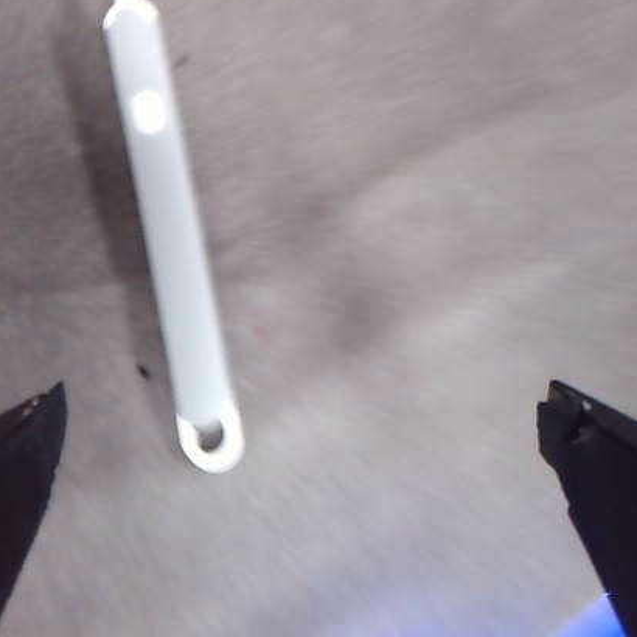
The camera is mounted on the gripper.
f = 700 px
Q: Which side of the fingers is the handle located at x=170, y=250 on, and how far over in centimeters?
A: 4.9 to the left
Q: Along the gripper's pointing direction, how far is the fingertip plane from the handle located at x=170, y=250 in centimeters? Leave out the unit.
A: 12.1
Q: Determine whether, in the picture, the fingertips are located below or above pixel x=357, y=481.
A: above
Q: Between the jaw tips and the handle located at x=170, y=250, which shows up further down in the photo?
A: the jaw tips
